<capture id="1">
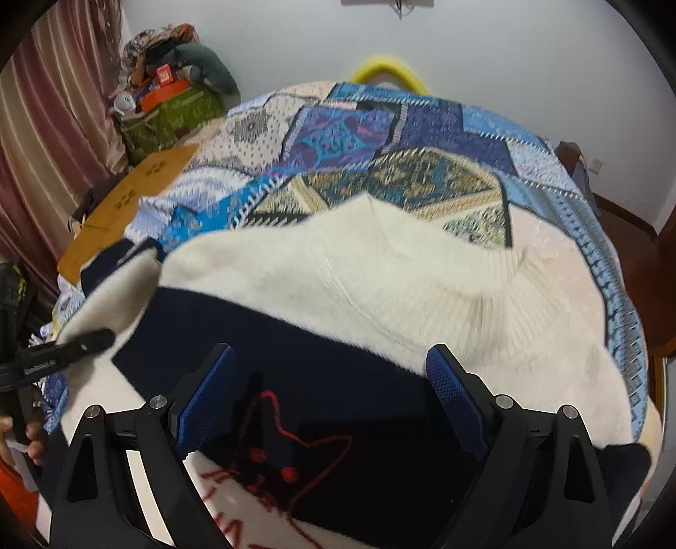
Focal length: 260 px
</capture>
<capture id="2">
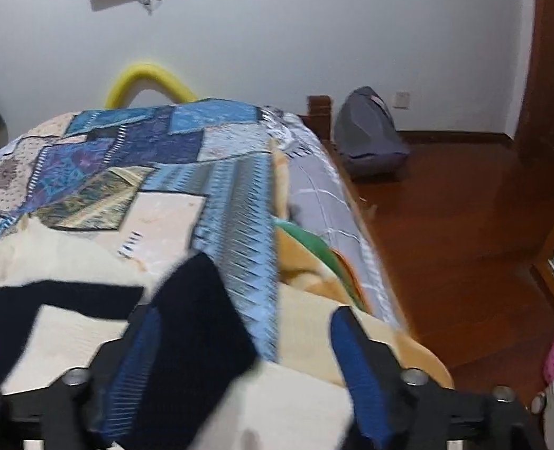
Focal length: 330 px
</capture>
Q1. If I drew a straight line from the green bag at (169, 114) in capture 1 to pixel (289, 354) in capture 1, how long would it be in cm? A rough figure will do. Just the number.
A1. 148

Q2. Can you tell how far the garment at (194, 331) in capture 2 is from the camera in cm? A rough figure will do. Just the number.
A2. 20

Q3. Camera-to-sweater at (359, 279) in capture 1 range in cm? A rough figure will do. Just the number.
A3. 15

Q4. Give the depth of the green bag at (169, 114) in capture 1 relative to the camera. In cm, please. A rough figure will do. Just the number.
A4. 97

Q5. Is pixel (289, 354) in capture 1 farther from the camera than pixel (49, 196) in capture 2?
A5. no

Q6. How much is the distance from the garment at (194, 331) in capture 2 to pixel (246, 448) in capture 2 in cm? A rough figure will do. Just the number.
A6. 9

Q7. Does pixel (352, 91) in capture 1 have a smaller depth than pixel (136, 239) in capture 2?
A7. no

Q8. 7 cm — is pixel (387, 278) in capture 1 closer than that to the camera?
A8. no

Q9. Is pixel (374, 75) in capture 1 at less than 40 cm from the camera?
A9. no

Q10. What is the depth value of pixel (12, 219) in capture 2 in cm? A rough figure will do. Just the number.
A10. 41

